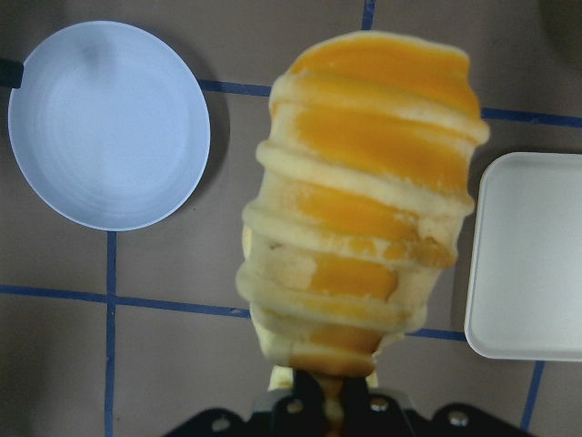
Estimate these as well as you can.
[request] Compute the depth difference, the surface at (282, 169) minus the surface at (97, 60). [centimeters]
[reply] -30.8 cm
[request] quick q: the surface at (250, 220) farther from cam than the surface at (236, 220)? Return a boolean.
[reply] false
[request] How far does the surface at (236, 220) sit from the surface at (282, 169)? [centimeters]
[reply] 34.5 cm
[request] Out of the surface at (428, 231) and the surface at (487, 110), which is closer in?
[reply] the surface at (428, 231)
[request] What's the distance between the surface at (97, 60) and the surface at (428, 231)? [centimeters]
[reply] 41.6 cm
